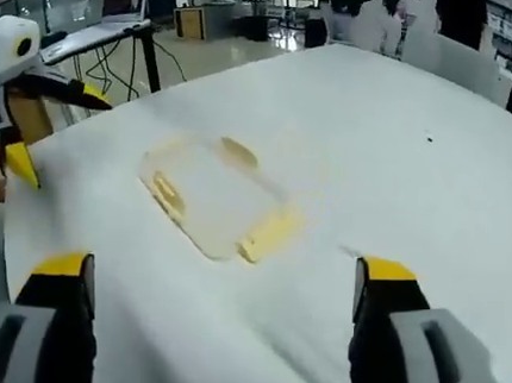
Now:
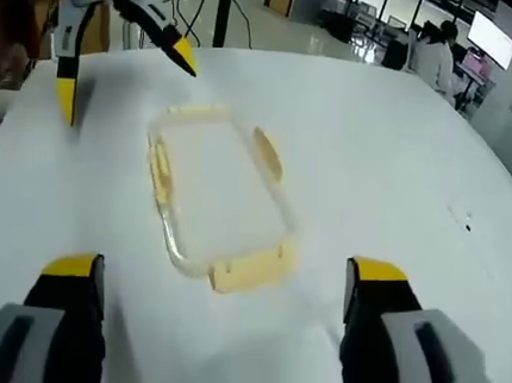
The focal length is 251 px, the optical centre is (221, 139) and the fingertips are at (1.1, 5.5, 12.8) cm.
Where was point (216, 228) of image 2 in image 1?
[227, 219]
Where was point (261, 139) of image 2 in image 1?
[230, 144]
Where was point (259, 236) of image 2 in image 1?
[258, 213]
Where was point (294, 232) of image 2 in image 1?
[286, 198]
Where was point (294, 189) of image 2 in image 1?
[271, 170]
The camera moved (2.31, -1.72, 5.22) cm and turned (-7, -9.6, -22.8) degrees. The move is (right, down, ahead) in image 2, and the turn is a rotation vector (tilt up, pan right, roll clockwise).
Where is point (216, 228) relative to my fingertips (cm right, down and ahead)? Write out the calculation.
Same point in image 1: (227, 219)
Lens distortion: small
With the camera's turn undone = (227, 219) rotated by (7, 9.6, 22.8) degrees = (243, 192)
Disparity in y = 192 - 228 = -36 px
Pixels from centre = 192 - 139 = 53 px
Depth = (focal length * move down - pixels from centre * move ahead) / disparity = (251 * (-1.72) - 53 * 5.22) / (-36) = (-431.72 - 276.66) / (-36) = -708.38 / (-36) = 19.7 cm
Right of the camera ~ -0.5 cm
Down from the camera ~ 7.4 cm
From the fingertips = (right, down, depth) - fingertips = (-0.5, 7.4, 19.7) - (1.1, 5.5, 12.8) = (-1.6, 1.9, 6.9) cm
Between the fingers? no
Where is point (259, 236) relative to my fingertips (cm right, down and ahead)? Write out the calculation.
Same point in image 1: (258, 213)
Lens distortion: too large to triangulate
Depth by eye ~ 19.2 cm
Right of the camera ~ 3.0 cm
Down from the camera ~ 8.0 cm
From the fingertips = (right, down, depth) - fingertips = (3.0, 8.0, 19.2) - (1.1, 5.5, 12.8) = (1.9, 2.5, 6.4) cm
Between the fingers? no
